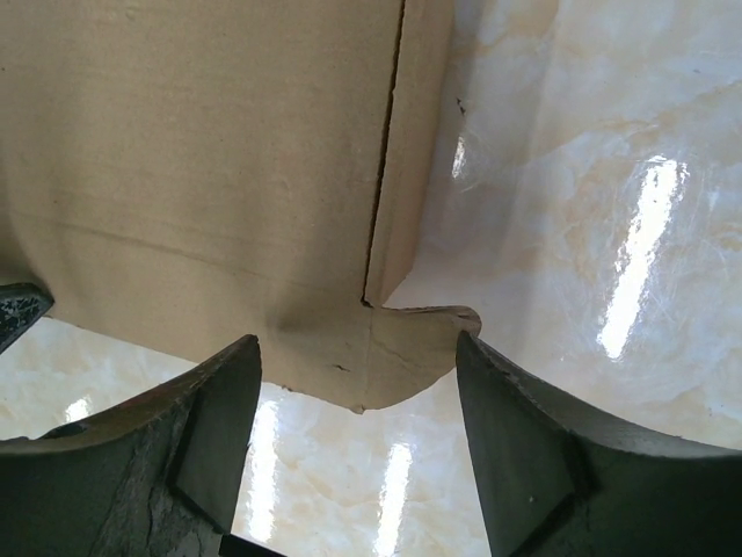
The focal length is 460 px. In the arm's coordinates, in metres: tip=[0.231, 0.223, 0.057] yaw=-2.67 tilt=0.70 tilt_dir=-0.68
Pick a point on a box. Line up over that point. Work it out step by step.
Box: at (215, 163)
Where the gripper would land: (359, 343)
Gap right in the image ~ -0.044 m
Gap up in the image ~ 0.057 m
Image right, in the arm's axes = (cos(yaw), sin(yaw)) = (cos(-2.67), sin(-2.67)) = (-0.891, -0.454)
Image up, in the arm's axes = (-sin(yaw), cos(yaw)) = (0.454, -0.891)
Move = gap right * image right + gap up * image up = -0.044 * (-0.891, -0.454) + 0.057 * (0.454, -0.891) = (0.065, -0.031) m
Target = tip + move = (0.231, 0.223) + (0.065, -0.031) = (0.296, 0.192) m
Distance to move = sqrt(0.065**2 + (-0.031)**2) = 0.072 m
Already lined up (within 0.02 m)? 0.072 >= 0.02, so no
